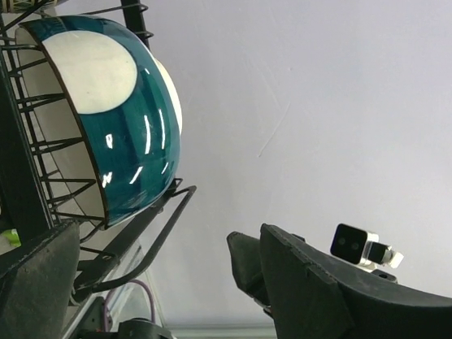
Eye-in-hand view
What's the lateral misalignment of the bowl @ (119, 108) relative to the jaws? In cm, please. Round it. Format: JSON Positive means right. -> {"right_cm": -2}
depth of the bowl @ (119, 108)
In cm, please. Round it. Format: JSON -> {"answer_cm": 15}
